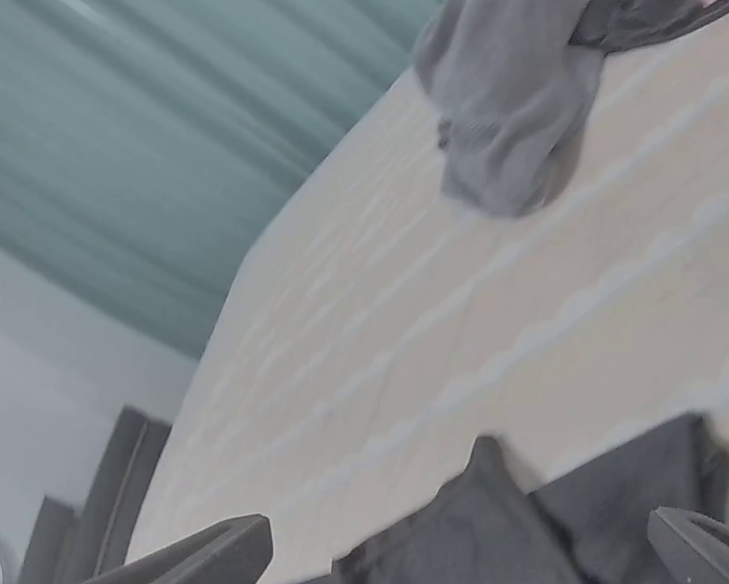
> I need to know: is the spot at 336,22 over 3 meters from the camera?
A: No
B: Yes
A
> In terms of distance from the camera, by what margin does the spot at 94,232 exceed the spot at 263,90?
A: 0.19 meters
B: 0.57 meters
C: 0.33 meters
B
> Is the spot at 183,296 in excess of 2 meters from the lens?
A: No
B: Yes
B
